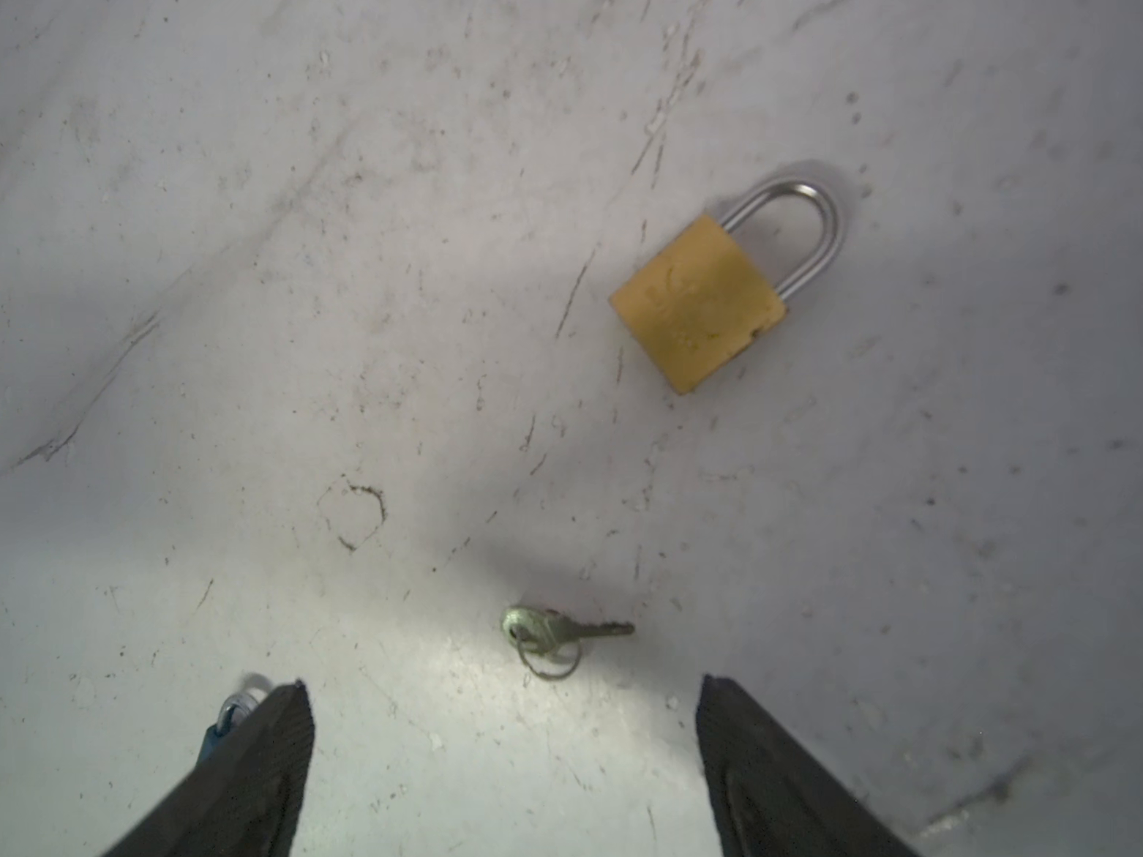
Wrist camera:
If you swept your eyes down from the top edge of the picture, which of the small key at 539,632 or the brass padlock would you come to first?
the brass padlock

A scan reads the image's pixels row by row starting from the top. Which does it reach first, the small key at 539,632 or the brass padlock?
the brass padlock

